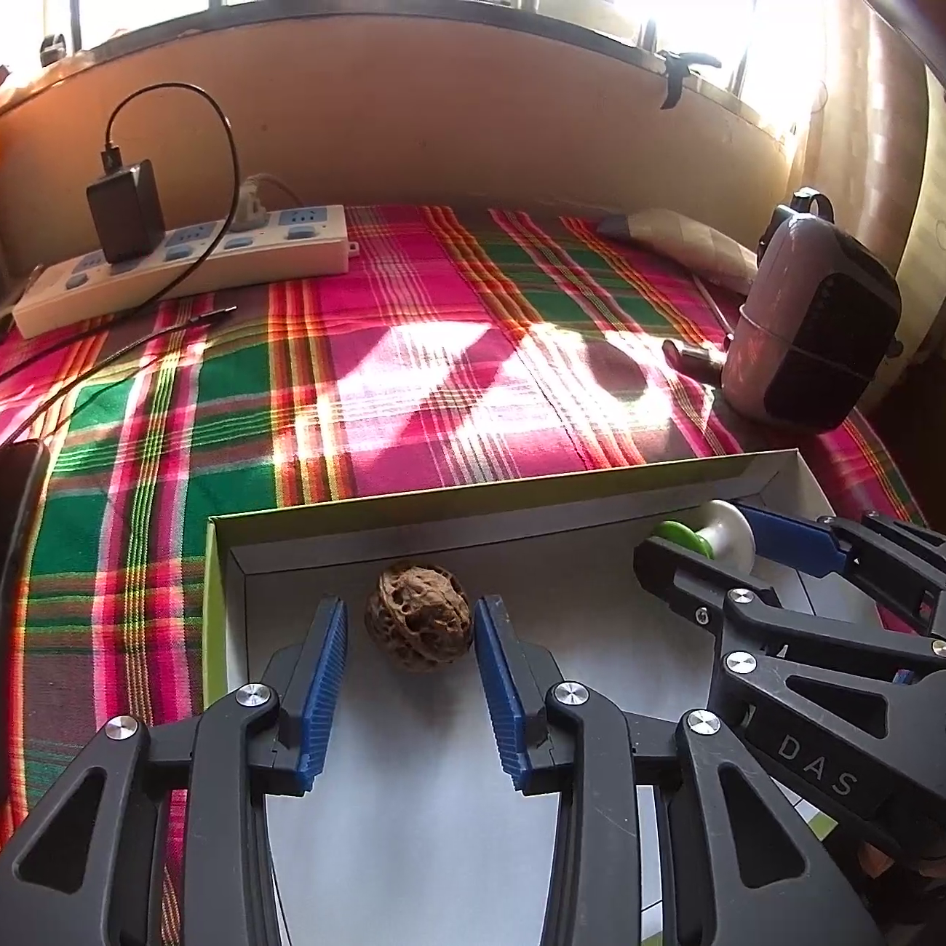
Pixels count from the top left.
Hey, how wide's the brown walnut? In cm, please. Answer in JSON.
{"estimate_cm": 3}
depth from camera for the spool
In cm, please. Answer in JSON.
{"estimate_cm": 13}
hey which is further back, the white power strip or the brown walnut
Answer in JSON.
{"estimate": "white power strip"}
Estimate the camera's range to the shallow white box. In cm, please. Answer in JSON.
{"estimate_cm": 13}
